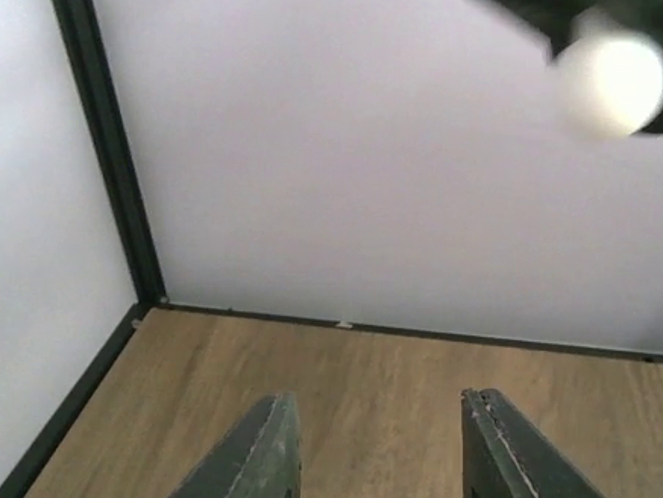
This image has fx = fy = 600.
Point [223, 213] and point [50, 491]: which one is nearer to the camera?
point [50, 491]
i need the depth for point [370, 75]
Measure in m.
0.613 meters
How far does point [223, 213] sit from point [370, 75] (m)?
0.268 meters
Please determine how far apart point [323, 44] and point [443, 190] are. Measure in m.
0.210 meters
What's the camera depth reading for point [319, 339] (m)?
0.734 meters
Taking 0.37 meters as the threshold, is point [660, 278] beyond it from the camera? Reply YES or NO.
YES
